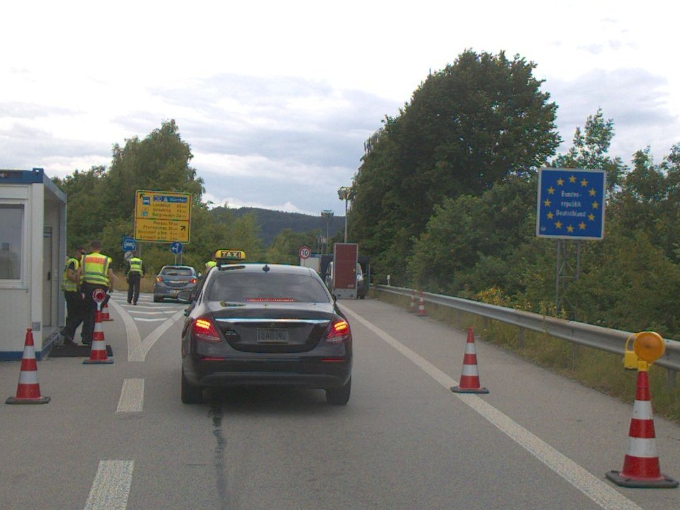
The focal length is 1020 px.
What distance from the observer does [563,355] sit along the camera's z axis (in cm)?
1645

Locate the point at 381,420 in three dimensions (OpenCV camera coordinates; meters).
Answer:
(0.41, 1.55, 10.03)

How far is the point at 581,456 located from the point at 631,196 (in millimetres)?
19079

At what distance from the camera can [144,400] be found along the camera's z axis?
1114 cm

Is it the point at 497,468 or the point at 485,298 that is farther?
the point at 485,298

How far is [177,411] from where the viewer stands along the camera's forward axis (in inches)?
410

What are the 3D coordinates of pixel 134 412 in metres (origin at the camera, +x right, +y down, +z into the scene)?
(-2.08, 1.52, 10.27)

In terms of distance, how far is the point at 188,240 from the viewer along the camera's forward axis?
61095 mm

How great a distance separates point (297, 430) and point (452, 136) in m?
42.7

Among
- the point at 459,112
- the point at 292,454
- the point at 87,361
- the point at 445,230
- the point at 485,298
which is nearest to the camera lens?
the point at 292,454

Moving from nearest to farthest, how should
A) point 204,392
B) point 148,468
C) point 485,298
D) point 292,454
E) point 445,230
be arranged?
point 148,468, point 292,454, point 204,392, point 485,298, point 445,230

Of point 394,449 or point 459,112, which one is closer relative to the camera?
point 394,449

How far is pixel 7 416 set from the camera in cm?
1039

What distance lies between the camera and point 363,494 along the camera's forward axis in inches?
269

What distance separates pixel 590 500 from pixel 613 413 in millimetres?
4079

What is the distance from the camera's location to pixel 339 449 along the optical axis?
8.48 m

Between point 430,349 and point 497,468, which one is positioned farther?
point 430,349

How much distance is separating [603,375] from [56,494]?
8817 millimetres

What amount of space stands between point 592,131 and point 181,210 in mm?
28729

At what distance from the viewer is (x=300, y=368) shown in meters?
10.0

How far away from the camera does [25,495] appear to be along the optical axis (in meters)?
6.68

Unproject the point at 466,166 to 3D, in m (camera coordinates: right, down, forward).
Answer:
(6.58, -4.42, 53.62)

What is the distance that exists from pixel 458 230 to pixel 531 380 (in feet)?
67.6
